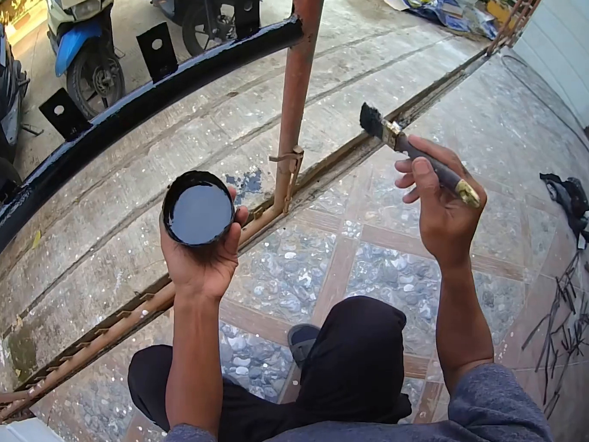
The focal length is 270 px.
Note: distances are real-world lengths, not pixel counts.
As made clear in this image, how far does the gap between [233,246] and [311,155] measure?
803 mm

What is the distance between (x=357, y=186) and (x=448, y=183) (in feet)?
2.511

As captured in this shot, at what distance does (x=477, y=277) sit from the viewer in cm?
75.2

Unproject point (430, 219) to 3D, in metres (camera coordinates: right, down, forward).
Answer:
(0.126, 0.001, 0.223)

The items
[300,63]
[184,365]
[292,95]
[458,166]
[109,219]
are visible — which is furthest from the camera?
[109,219]

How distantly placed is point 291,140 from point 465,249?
1.349 feet

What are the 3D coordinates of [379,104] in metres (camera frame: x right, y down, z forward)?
(0.430, -0.574, 1.182)

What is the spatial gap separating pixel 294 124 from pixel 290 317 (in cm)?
54.0

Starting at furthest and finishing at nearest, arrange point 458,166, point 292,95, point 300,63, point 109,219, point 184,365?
1. point 109,219
2. point 292,95
3. point 300,63
4. point 184,365
5. point 458,166

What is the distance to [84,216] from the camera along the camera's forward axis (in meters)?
0.924

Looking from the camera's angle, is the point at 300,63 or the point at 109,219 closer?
the point at 300,63

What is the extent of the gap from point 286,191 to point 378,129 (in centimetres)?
52.6

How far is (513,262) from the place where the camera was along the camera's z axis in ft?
2.479

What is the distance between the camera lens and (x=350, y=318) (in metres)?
0.333

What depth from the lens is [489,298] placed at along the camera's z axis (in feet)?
2.314

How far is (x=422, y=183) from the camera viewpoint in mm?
222

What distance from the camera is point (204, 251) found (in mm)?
314

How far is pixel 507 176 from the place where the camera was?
93.9cm

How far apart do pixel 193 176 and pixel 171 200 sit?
0.041 m

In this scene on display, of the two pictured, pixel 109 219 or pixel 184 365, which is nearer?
pixel 184 365

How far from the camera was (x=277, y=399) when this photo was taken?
62.3cm

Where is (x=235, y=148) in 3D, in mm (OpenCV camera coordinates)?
(-248, -303, 1064)

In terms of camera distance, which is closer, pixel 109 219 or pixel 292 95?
pixel 292 95
